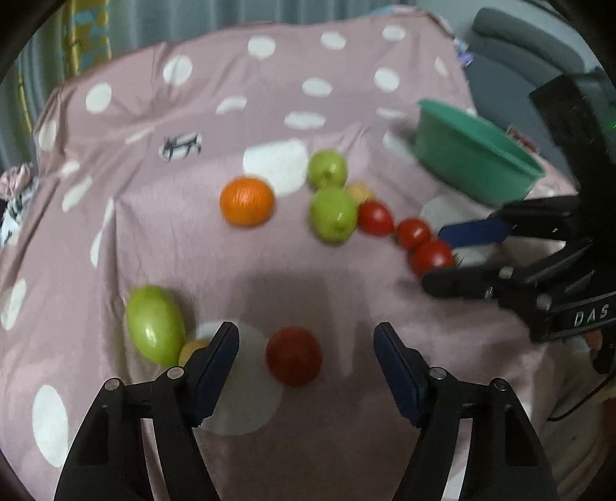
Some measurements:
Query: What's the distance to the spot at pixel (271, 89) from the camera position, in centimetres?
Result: 41.2 cm
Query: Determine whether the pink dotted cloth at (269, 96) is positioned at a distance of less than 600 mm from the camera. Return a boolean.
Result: true
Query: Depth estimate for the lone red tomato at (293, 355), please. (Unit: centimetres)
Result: 10.5 cm
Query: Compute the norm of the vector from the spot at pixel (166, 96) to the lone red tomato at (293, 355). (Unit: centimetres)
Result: 54.2 cm
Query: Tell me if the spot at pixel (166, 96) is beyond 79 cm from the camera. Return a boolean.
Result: false
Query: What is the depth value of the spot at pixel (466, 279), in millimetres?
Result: 98 mm
